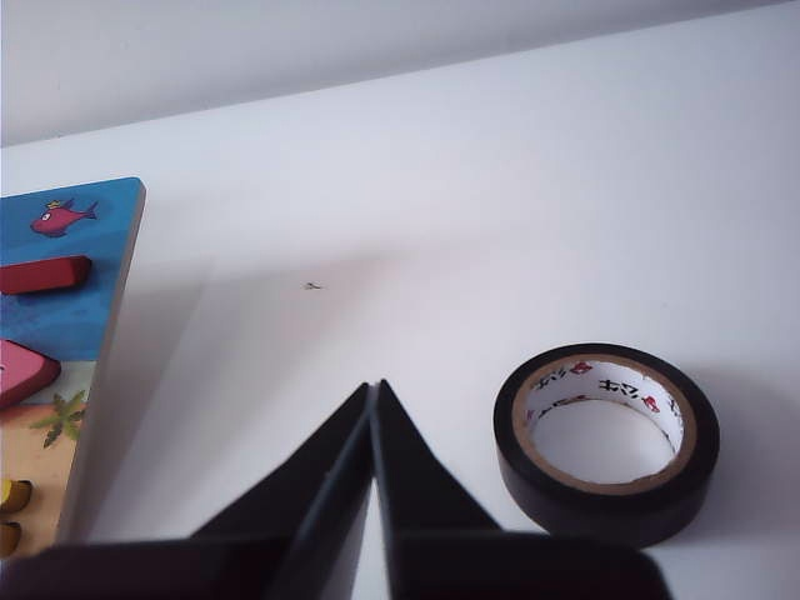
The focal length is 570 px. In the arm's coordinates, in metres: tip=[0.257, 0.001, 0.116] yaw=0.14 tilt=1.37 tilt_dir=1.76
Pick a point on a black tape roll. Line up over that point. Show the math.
Black tape roll: pixel (640, 511)
Going straight down, the gripper lands at: (408, 531)
Offset right in the image ≈ 0.062 m
Offset up in the image ≈ -0.011 m (as if seen from straight overhead; perspective puts the point's pixel above the landing spot)
Image right, in the arm's axes = (cos(yaw), sin(yaw)) = (cos(0.14), sin(0.14)) = (0.990, 0.140)
Image up, in the arm's axes = (-sin(yaw), cos(yaw)) = (-0.140, 0.990)
Move = offset right × image right + offset up × image up = 0.062 × (0.990, 0.140) + (-0.011) × (-0.140, 0.990) = (0.063, -0.002) m
New position = tip + move = (0.257, 0.001) + (0.063, -0.002) = (0.320, -0.001) m
Length of the move = √(0.063² + (-0.002)²) = 0.063 m
Lined up to begin with (within 0.02 m)? 0.063 ≥ 0.02, so no
